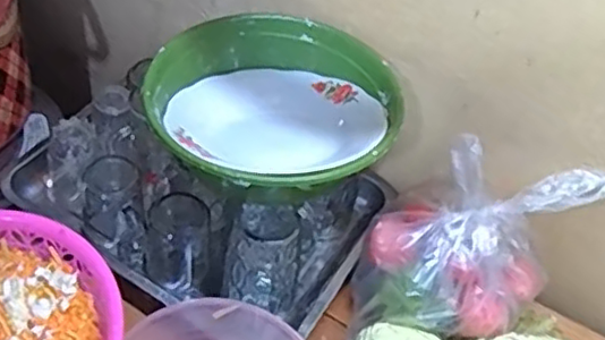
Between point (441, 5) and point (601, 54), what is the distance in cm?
14.9

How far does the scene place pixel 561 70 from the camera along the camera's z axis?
67.6 cm

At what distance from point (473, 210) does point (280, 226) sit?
0.185m

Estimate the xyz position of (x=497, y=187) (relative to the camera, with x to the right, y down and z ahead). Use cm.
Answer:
(19.5, 1.6, 76.5)

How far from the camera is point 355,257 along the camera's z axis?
0.779 metres

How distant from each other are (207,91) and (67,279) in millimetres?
236

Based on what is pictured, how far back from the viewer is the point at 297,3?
0.793 m

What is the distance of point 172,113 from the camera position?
698mm

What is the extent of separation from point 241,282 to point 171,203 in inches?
4.33

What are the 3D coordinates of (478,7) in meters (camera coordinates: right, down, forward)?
(0.163, -0.154, 0.691)

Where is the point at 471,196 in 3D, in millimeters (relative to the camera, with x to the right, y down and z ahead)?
(158, 24, 716)

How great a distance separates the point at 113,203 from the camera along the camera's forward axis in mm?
765

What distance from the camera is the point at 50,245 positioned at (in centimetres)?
70.2

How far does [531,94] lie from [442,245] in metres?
0.164

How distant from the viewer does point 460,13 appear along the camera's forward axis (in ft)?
2.314

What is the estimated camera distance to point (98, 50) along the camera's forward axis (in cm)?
107.4

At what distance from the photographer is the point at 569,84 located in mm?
678

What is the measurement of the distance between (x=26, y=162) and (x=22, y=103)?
0.487 ft

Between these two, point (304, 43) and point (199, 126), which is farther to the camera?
point (304, 43)
